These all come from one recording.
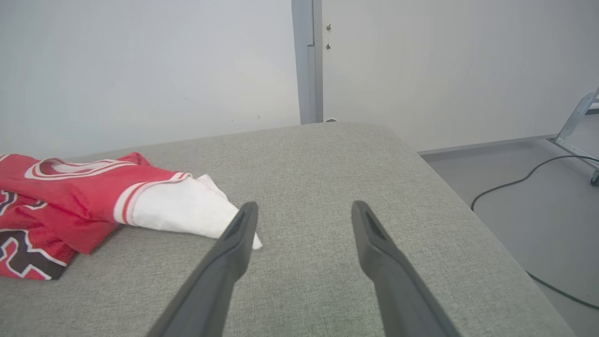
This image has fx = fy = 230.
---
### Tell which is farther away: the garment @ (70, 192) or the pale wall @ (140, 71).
the pale wall

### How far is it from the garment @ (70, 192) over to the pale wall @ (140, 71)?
34.3 centimetres

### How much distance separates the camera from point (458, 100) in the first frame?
66.7 centimetres

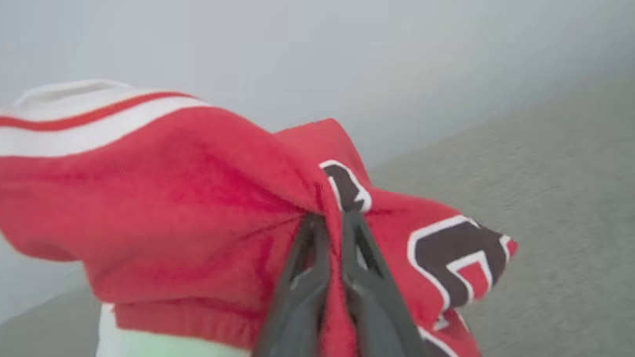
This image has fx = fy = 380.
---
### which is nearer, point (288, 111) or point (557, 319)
point (557, 319)

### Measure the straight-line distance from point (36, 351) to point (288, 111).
30.4 centimetres

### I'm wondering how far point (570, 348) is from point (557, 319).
1.8 centimetres

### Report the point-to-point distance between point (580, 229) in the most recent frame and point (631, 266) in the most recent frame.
4.0 centimetres

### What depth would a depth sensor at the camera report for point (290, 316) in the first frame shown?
16.4 centimetres

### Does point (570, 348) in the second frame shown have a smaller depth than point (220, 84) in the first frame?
yes

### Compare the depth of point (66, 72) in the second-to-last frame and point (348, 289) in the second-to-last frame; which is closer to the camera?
point (348, 289) in the second-to-last frame

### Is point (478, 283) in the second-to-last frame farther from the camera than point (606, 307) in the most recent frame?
no

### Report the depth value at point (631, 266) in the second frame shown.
25.4 centimetres

